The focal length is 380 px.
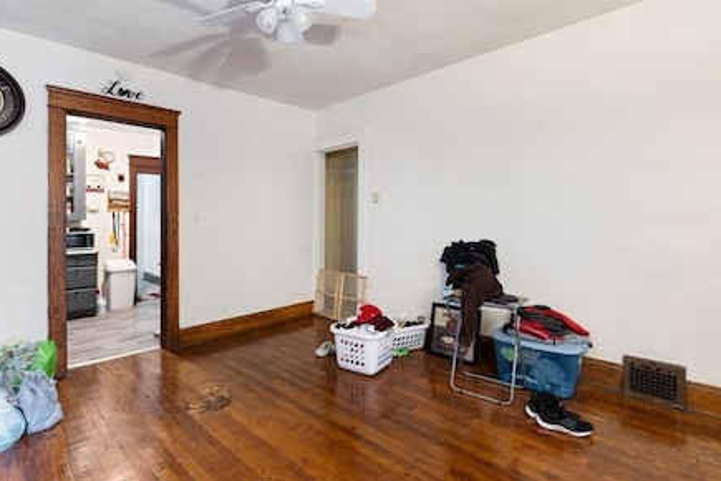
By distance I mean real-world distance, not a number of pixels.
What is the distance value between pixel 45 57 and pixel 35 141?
662 millimetres

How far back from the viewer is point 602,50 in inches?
108

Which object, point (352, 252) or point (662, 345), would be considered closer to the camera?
point (662, 345)

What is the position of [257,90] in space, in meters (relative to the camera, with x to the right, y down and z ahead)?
(-1.12, -1.61, 3.93)

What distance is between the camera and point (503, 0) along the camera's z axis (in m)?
2.45

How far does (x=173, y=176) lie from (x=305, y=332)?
2103 mm

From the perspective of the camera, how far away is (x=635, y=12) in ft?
8.49

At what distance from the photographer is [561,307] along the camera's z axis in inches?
120

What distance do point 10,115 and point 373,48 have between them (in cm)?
277

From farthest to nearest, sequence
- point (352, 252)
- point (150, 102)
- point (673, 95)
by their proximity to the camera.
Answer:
point (352, 252) → point (150, 102) → point (673, 95)

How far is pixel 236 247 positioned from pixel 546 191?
9.89 feet

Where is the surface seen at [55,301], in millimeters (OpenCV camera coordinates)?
(-2394, 462, 2867)

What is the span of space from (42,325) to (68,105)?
1.73 meters

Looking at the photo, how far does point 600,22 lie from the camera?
107 inches

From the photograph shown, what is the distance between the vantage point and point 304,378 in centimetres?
299

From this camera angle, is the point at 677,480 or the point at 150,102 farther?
the point at 150,102

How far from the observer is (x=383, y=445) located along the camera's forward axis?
215cm

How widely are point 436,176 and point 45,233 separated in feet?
10.9

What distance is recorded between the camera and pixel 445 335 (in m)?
3.52

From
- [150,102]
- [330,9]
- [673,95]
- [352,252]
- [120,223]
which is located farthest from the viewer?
[120,223]

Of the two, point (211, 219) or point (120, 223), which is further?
point (120, 223)

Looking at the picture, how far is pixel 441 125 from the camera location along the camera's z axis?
11.9ft

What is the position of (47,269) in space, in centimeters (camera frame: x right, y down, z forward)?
(-244, 21, 283)
